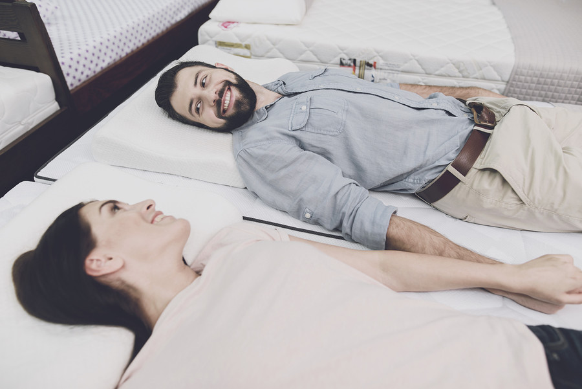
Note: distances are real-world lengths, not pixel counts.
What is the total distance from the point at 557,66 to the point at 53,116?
2.33m

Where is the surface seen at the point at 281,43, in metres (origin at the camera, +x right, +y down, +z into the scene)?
(-0.05, -0.82, 1.98)

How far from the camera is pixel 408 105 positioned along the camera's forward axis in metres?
1.29

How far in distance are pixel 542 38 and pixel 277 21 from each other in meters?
1.38

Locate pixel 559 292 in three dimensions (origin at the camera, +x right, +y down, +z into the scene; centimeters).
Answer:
(63, 23, 84)

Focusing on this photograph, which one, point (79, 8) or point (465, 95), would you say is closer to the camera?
point (465, 95)

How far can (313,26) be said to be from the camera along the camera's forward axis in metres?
2.05

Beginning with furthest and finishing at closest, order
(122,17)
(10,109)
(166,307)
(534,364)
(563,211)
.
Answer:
(122,17) > (10,109) > (563,211) > (166,307) > (534,364)

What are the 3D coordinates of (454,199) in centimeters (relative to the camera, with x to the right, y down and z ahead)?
(53, 1, 116)

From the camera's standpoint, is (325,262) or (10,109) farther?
(10,109)

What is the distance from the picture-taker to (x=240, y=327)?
66cm

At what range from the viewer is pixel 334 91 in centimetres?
130

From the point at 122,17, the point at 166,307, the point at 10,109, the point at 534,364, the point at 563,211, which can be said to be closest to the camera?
the point at 534,364

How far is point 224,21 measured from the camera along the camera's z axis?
6.88 ft

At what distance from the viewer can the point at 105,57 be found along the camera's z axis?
190 cm

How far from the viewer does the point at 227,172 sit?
4.17 feet

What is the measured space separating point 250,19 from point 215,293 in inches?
69.9

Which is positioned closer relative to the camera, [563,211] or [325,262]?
[325,262]

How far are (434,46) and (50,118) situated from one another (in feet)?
6.15

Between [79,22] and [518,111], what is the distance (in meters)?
2.21

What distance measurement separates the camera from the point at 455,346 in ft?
2.09

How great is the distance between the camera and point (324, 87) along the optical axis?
52.1 inches

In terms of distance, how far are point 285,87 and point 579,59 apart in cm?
140
